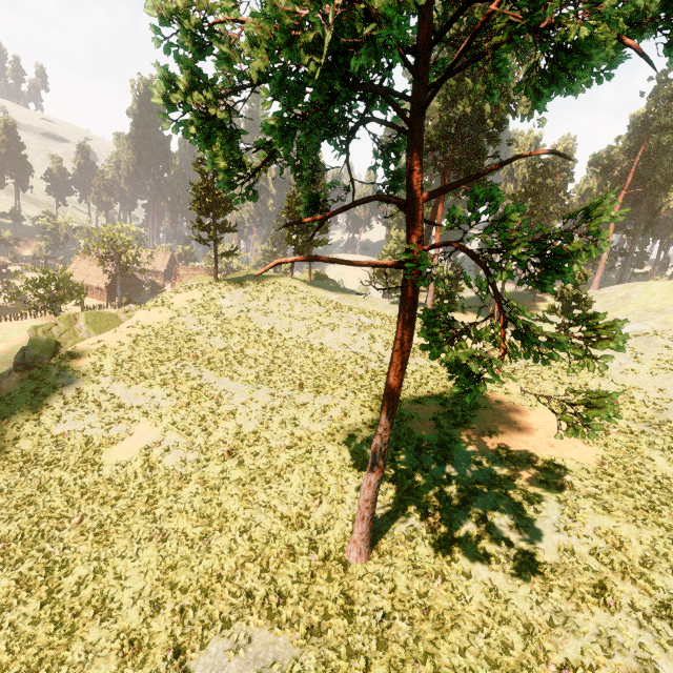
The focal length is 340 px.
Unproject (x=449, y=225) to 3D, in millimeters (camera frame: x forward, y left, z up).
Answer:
(5805, -1950, 1914)

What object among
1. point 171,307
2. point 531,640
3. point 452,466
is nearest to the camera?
point 531,640

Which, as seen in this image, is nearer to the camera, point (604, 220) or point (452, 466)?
point (604, 220)

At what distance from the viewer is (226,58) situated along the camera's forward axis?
5.21 meters

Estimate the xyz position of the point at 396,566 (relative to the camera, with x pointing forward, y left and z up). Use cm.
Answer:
(1131, -203, -772)

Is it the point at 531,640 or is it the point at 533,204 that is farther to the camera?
the point at 533,204

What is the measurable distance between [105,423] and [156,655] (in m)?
13.9

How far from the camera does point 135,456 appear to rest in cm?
1778

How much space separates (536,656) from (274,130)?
1335 cm

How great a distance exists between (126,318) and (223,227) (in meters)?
13.7

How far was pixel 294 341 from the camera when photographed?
31.6m

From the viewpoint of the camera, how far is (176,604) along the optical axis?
10859 millimetres

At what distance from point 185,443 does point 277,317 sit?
18104mm

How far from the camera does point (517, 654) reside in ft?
28.3

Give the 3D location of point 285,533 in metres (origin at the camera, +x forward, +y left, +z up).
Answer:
(12.87, 1.95, -7.54)

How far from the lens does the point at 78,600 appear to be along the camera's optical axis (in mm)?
11359

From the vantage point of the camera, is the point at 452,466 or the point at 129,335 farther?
the point at 129,335

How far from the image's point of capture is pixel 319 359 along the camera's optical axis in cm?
2909

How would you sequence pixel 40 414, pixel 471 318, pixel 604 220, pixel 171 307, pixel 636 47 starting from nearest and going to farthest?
pixel 604 220 < pixel 636 47 < pixel 40 414 < pixel 171 307 < pixel 471 318

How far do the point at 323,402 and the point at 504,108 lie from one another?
3189 centimetres

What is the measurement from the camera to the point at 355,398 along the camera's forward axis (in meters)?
20.3

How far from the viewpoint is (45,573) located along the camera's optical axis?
12.6 m

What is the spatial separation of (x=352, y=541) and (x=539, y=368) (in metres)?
19.5
